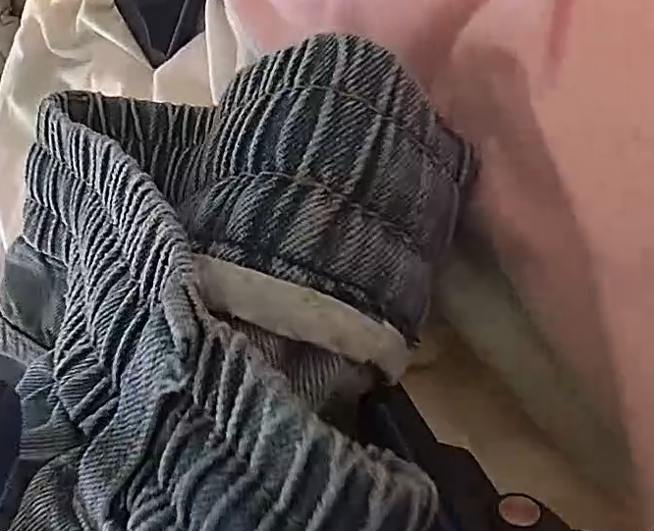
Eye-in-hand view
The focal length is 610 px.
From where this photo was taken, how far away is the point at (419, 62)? Roughly 15 cm.
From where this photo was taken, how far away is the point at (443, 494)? Roughly 9 cm.
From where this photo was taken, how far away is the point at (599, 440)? Roughly 11 cm.
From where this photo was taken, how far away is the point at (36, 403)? Roughly 10 cm.
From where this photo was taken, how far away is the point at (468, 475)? Roughly 9 cm.
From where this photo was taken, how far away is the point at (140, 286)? Roughly 10 cm.
